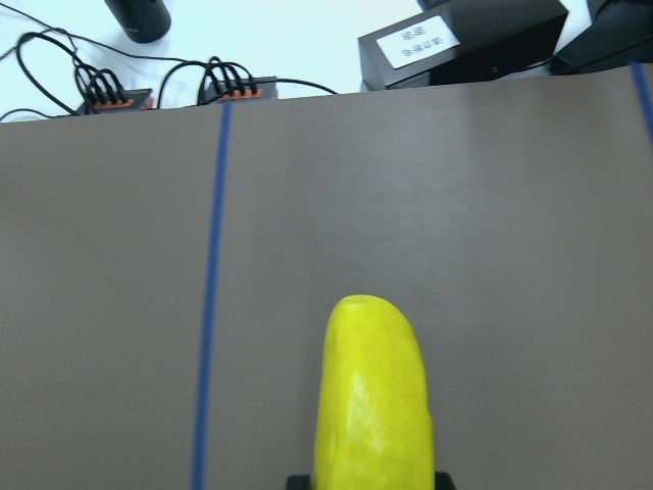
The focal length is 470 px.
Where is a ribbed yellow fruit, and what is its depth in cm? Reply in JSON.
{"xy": [374, 426], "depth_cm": 13.8}
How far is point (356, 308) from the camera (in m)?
0.18
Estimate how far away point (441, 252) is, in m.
0.40
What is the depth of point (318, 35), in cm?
65.6
